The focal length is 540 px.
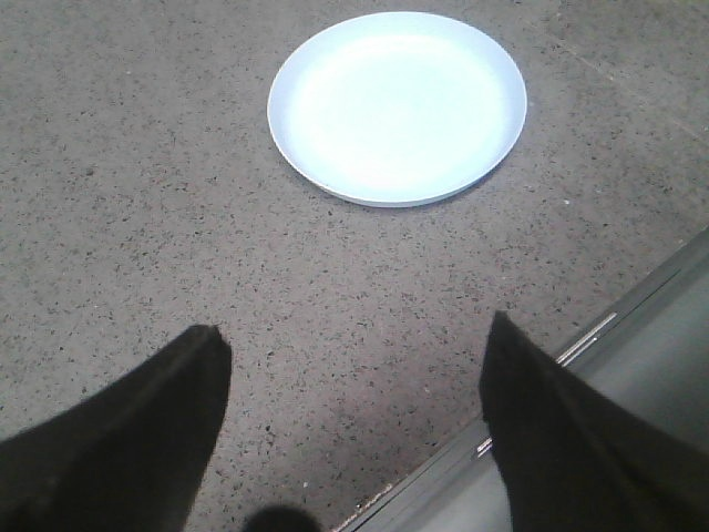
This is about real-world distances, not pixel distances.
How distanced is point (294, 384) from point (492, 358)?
8.36 inches

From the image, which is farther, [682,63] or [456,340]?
[682,63]

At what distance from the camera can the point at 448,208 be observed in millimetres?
360

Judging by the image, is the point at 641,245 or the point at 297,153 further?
the point at 297,153

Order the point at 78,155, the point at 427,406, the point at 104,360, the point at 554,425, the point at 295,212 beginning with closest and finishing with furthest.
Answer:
the point at 554,425 → the point at 427,406 → the point at 104,360 → the point at 295,212 → the point at 78,155

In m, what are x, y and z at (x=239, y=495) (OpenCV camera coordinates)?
(-0.060, 0.131, 0.282)

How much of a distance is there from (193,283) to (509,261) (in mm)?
199

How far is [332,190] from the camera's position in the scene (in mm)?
350

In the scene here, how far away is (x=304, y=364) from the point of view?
31.4 cm

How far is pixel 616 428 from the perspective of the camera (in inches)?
3.03

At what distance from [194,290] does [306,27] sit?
0.831ft

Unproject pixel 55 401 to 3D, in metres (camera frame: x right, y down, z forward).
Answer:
(-0.172, 0.092, 0.314)

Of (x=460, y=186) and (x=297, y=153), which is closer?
(x=460, y=186)

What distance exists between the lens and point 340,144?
0.390m

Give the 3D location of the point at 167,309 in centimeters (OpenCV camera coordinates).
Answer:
(-11.6, 4.2, 33.9)

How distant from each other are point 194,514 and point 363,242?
0.179 meters

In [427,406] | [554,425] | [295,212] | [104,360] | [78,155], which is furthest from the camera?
[78,155]

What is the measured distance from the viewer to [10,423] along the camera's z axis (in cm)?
30.9

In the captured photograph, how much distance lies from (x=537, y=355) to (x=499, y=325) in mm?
16

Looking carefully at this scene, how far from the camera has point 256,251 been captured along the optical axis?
0.355 m

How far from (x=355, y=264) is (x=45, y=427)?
0.897 feet

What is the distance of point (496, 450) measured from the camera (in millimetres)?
109

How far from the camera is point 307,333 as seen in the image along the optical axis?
1.063ft
